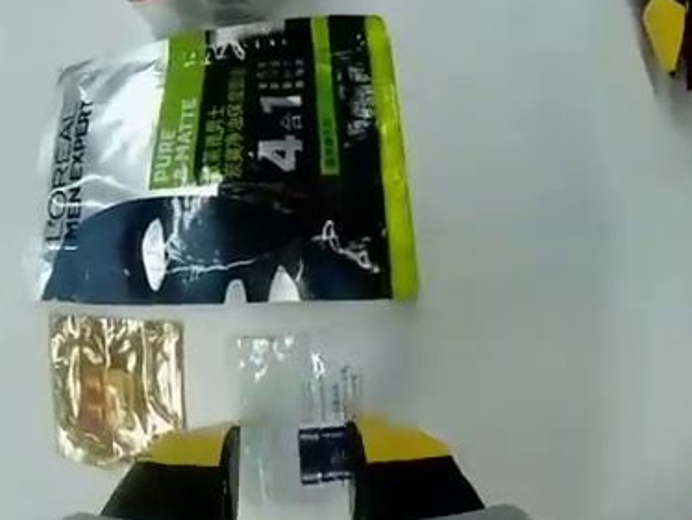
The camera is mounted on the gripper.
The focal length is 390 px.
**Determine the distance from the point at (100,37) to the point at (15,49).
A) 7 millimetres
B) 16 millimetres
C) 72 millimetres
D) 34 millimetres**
C) 72 millimetres

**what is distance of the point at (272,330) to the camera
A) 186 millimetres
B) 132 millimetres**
B) 132 millimetres

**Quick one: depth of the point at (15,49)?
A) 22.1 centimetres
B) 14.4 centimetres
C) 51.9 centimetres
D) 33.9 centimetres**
B) 14.4 centimetres

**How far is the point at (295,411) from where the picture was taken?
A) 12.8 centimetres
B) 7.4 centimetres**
A) 12.8 centimetres

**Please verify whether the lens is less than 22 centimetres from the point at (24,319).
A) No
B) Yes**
B) Yes

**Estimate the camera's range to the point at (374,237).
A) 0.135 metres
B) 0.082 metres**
A) 0.135 metres

